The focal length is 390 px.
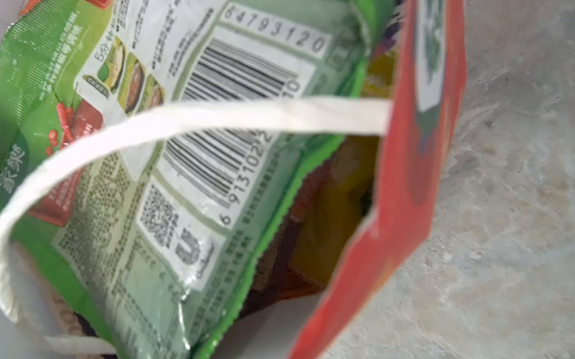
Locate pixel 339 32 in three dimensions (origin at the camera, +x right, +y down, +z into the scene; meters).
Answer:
(0.009, -0.028, 0.081)

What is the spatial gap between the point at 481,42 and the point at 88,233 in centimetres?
29.3

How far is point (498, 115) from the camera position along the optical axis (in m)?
0.300

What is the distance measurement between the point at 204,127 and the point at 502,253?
261 mm

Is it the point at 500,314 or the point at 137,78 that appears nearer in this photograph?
the point at 137,78

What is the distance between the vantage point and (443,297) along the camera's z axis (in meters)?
0.297

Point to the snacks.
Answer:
(330, 205)

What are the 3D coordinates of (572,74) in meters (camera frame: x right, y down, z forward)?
(0.174, -0.063, 0.293)

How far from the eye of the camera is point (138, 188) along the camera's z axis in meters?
0.102

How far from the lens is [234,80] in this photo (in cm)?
8.9

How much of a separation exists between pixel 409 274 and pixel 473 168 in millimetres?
81

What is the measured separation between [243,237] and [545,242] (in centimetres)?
26.3

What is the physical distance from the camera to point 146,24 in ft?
0.363

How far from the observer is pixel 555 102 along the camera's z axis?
294 millimetres

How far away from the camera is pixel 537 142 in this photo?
0.293 metres

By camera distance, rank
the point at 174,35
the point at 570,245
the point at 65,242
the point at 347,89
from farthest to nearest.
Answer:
the point at 570,245
the point at 65,242
the point at 174,35
the point at 347,89

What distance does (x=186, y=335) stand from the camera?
0.088 metres

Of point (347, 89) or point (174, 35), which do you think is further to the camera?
point (174, 35)
